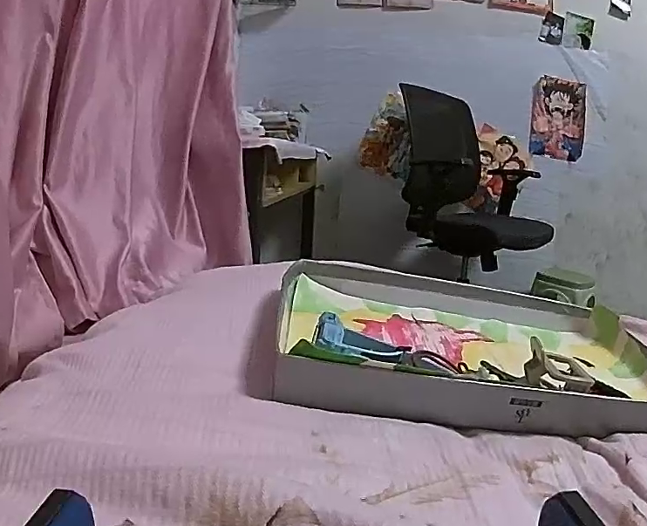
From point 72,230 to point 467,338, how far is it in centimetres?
67.7

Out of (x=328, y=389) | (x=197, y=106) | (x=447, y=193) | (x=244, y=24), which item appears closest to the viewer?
(x=328, y=389)

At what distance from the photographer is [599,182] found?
216.7cm

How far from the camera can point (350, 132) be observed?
2269 millimetres

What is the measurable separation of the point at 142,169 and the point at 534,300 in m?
0.808

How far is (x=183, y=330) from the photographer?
1.395ft

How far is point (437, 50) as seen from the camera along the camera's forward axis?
2.166 meters

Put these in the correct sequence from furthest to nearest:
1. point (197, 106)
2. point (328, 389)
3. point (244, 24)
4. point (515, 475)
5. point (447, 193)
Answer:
point (244, 24), point (447, 193), point (197, 106), point (328, 389), point (515, 475)

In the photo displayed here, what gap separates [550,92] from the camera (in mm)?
2133

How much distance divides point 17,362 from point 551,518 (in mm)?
555

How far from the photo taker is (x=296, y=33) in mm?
2216

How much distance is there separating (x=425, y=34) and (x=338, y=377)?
2.169m

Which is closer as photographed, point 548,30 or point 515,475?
point 515,475

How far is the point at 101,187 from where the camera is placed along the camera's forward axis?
0.946m

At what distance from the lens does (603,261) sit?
222.1cm

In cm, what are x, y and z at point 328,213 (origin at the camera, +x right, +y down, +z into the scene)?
(2.1, -21.7, 234.0)

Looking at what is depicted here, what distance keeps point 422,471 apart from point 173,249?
34.75 inches

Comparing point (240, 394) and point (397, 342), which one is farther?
point (397, 342)

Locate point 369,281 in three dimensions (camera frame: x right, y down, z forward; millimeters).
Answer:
(48, 19, 563)

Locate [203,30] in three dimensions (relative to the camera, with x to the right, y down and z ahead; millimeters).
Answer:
(-275, -554, 1162)

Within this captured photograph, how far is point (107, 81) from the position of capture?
3.257 ft

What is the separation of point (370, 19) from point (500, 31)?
56.7 cm

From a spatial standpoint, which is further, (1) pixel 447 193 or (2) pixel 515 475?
(1) pixel 447 193
